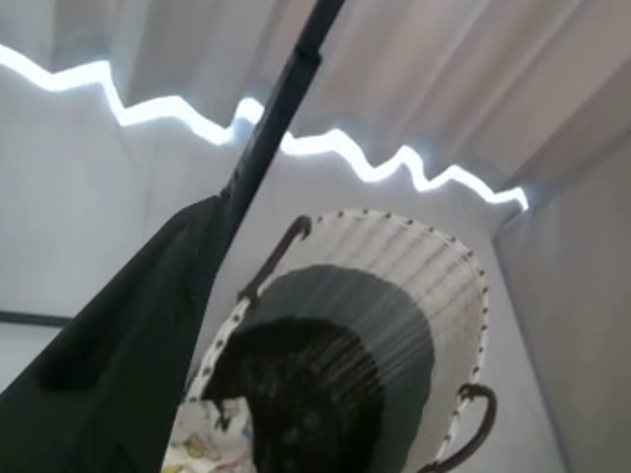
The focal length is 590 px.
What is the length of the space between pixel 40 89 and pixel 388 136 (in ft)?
2.633

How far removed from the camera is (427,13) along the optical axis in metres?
1.229

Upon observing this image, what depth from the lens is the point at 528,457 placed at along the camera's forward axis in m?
1.282

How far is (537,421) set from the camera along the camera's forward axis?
1.341 m

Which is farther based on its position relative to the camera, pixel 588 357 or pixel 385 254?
pixel 588 357

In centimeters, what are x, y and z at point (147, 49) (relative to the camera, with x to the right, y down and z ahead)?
(-34.8, -39.5, 128.3)

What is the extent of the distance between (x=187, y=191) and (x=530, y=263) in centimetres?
87.3

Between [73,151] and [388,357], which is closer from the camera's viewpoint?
[388,357]

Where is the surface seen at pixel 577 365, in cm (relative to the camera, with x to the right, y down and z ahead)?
(60.9, 30.1, 129.1)

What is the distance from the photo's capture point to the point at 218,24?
1250 mm

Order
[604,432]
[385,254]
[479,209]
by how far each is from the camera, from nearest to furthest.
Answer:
[385,254]
[604,432]
[479,209]

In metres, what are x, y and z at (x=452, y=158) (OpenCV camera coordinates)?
(0.385, -0.219, 1.599)

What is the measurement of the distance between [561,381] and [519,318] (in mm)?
209

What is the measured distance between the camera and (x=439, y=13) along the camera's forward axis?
4.020ft

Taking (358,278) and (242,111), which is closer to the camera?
(358,278)

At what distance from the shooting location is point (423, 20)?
124.3cm

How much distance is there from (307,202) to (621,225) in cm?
73.8

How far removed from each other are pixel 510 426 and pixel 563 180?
648mm

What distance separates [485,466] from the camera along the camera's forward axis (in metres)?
1.226

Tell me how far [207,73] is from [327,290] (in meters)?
0.656

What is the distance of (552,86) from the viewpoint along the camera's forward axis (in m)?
1.336

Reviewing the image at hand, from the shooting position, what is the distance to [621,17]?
1166mm

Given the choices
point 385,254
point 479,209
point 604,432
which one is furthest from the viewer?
point 479,209
